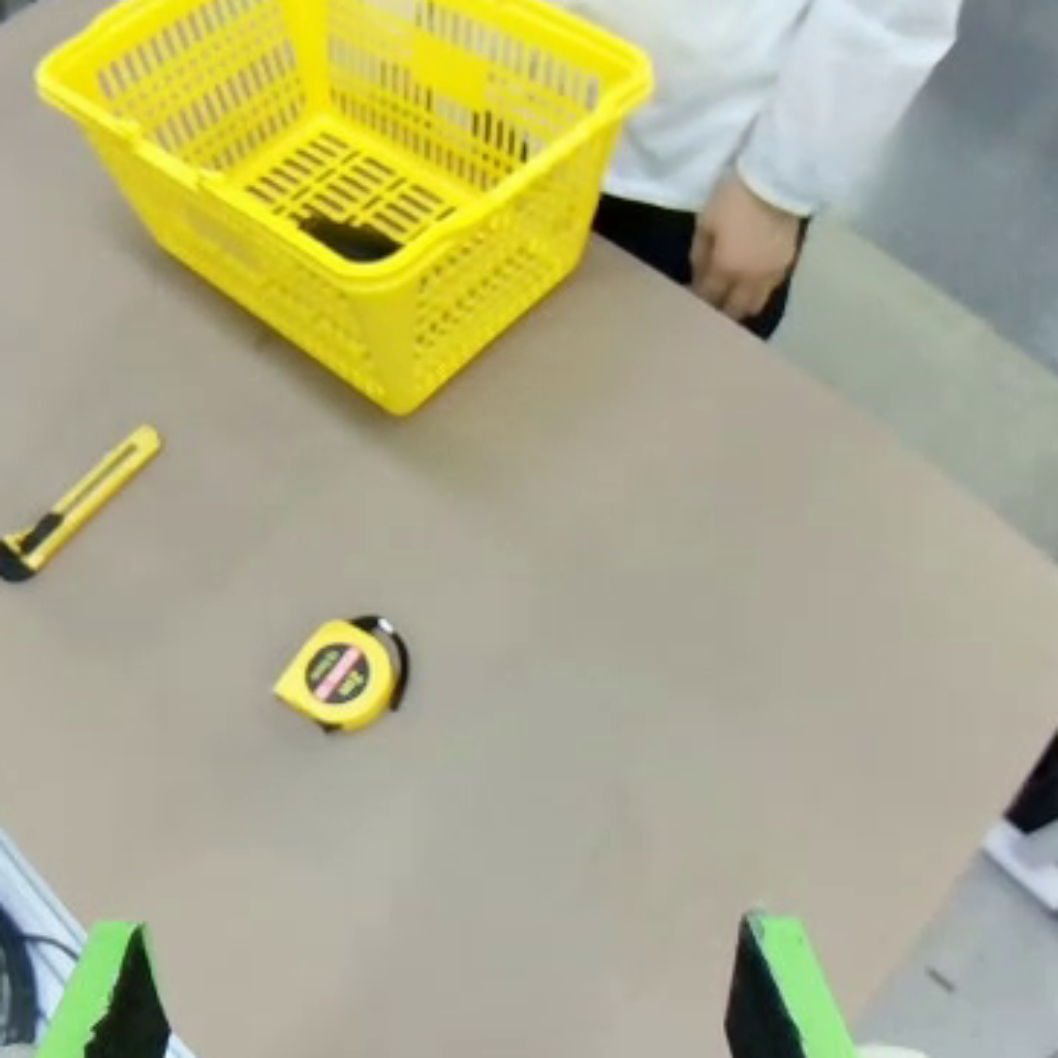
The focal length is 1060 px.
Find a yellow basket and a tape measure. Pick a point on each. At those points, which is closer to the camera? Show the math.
Yellow basket: pixel (309, 88), depth ≈ 79.0 cm
Tape measure: pixel (350, 675), depth ≈ 61.1 cm
Comparison: 61.1 < 79.0
Closer: tape measure
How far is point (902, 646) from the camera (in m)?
0.62
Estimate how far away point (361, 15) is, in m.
0.71
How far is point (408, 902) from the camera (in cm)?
57.9
